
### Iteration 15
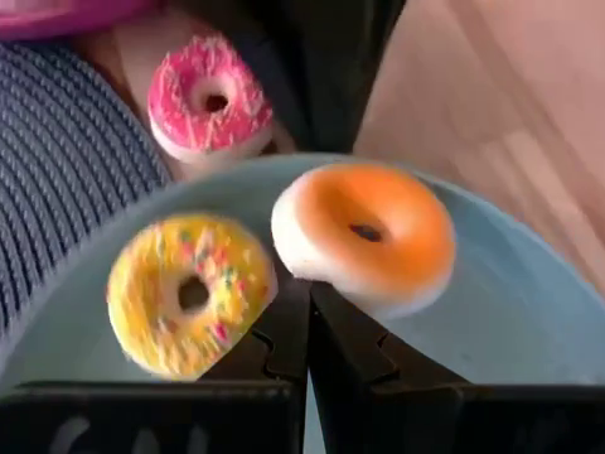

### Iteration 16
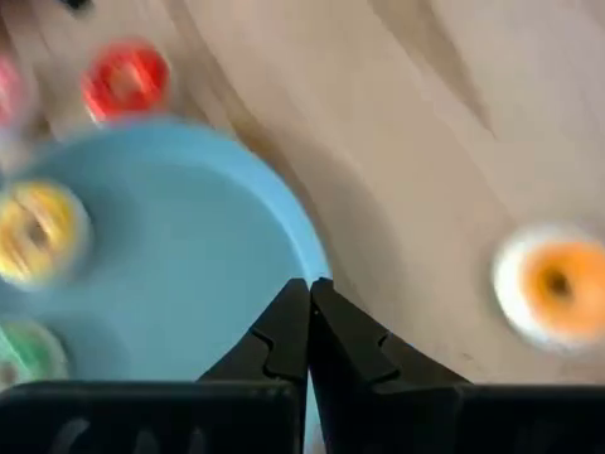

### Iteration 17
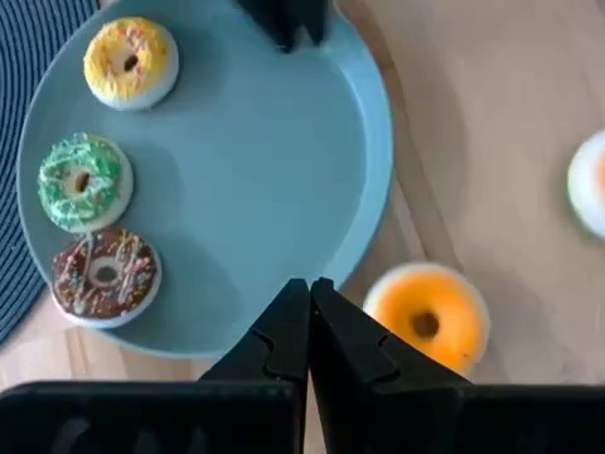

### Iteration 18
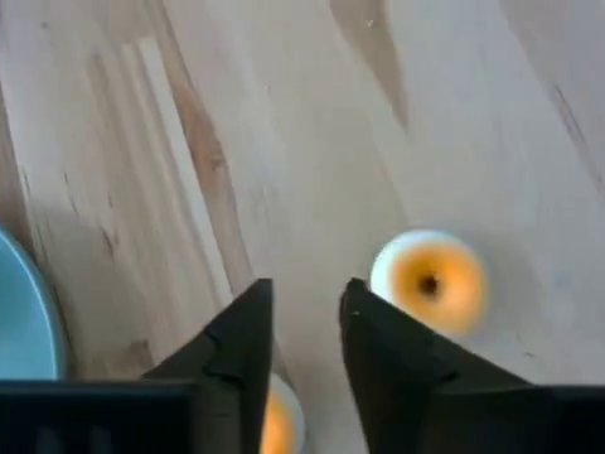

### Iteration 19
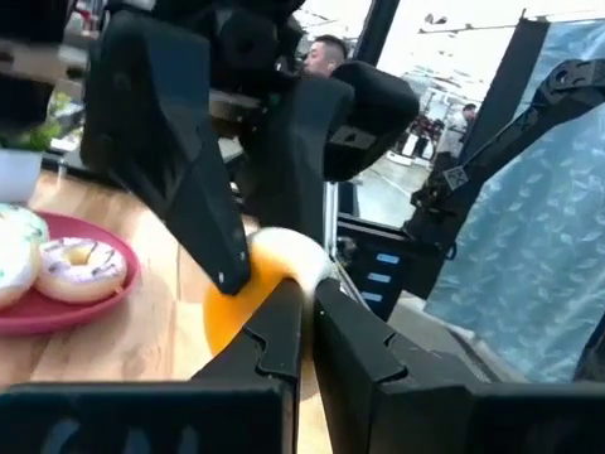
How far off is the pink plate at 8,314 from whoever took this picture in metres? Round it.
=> 0.30
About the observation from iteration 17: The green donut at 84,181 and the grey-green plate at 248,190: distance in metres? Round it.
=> 0.08
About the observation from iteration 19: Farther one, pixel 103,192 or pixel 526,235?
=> pixel 526,235
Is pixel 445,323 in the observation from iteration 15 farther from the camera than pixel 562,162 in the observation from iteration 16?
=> No.
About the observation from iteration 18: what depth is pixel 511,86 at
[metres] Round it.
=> 0.21
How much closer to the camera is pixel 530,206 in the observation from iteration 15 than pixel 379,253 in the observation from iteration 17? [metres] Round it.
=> 0.04
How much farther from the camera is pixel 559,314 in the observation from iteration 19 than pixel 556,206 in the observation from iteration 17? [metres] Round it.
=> 1.93
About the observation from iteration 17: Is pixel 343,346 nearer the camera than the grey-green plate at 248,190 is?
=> Yes.
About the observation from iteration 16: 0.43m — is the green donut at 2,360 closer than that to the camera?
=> Yes.
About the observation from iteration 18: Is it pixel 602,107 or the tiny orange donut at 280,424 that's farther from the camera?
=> pixel 602,107
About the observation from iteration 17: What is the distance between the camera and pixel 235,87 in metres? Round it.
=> 0.21
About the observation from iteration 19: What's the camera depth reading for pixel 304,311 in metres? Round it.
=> 0.09
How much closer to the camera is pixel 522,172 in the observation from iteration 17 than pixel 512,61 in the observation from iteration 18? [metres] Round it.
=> 0.03
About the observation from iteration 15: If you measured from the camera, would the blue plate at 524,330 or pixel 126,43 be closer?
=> blue plate at 524,330
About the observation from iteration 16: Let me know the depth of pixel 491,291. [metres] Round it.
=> 0.18
